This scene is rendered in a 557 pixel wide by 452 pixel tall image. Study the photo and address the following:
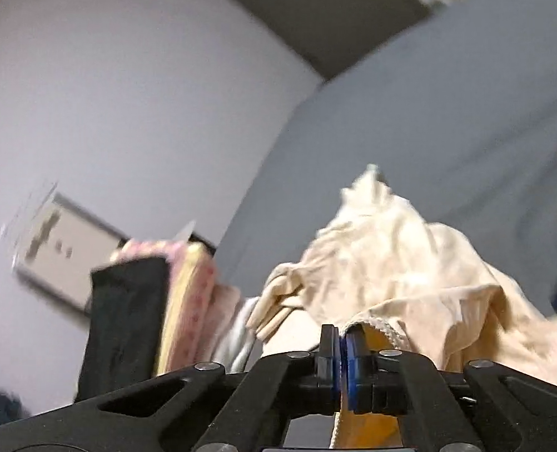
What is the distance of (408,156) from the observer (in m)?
0.35

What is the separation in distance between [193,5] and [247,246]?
2.17 meters

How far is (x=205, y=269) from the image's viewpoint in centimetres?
42.1

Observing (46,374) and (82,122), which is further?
(82,122)

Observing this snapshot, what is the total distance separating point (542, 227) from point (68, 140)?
1817mm

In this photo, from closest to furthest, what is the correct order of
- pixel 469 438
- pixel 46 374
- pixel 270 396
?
pixel 469 438
pixel 270 396
pixel 46 374

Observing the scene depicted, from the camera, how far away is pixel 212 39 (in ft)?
7.13

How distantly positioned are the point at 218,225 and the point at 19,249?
3.000ft

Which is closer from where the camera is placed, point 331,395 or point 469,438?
point 469,438

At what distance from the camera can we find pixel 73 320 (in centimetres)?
143.0

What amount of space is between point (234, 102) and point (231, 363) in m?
1.96

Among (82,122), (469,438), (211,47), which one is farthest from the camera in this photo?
(211,47)

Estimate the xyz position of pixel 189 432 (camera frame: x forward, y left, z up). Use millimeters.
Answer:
(73, 19, -41)

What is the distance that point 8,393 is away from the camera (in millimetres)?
1182

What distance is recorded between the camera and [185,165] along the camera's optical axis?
188.4 centimetres

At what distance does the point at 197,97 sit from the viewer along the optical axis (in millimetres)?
2028

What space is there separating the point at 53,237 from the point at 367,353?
1592mm

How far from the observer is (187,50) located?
2060 millimetres

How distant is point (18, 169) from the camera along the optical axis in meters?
1.45

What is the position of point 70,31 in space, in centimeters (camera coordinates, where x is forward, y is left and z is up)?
(170.5, 108.7, 97.0)

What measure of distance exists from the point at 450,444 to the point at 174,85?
7.009 feet

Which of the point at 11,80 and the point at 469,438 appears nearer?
the point at 469,438

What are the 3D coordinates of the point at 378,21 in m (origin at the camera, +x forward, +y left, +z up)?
(2.145, -0.558, 1.219)
